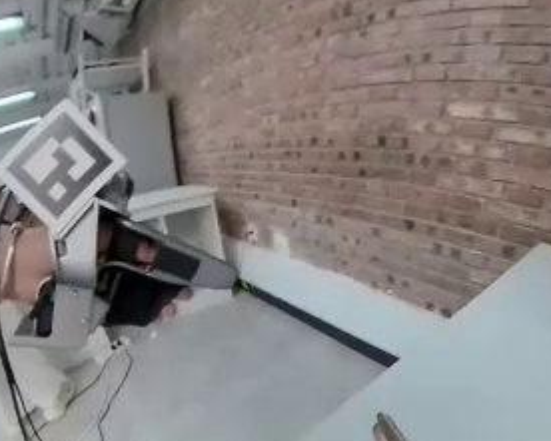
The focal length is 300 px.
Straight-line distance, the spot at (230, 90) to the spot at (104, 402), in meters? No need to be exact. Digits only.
1.8
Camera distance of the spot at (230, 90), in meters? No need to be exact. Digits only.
1.9
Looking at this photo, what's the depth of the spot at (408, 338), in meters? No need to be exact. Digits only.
1.1
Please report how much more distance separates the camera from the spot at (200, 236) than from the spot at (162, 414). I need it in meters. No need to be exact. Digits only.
1.2
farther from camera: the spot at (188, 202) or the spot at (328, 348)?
spot at (188, 202)
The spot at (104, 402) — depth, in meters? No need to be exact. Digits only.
1.4
